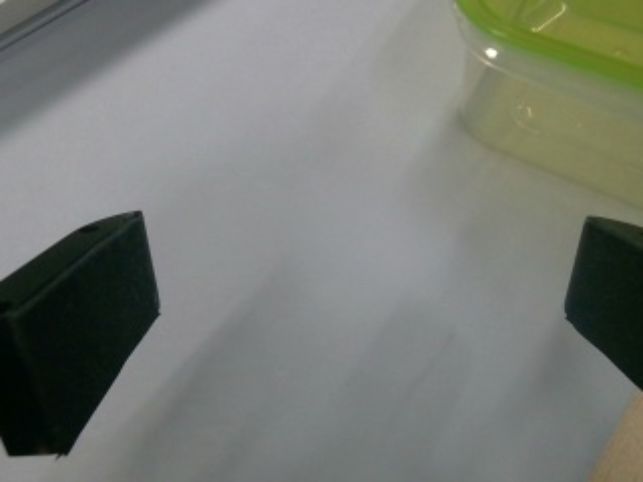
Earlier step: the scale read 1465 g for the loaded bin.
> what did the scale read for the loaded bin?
The scale read 1465 g for the loaded bin.
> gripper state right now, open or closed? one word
Open
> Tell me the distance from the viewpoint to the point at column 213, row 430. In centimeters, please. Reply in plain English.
Maybe 11.0 cm.
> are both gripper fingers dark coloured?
Yes, both fingers are black or very dark.
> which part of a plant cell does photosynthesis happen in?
Photosynthesis happens in the chloroplasts.
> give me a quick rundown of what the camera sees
A pale grey surface with soft shadows fills most of the view, with a dark gripper finger at each side. A clear plastic container with a green lid is partly visible at the top right. A bit of something tan shows at the bottom right corner.
